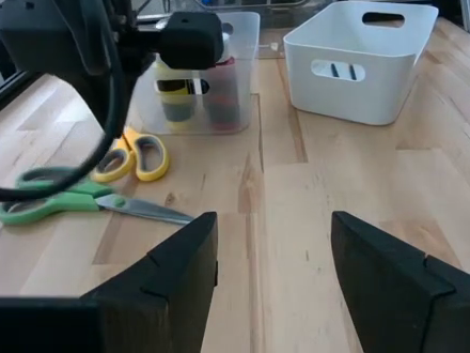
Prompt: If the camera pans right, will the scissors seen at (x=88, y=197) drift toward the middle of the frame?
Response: no

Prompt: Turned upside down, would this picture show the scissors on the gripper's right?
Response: yes

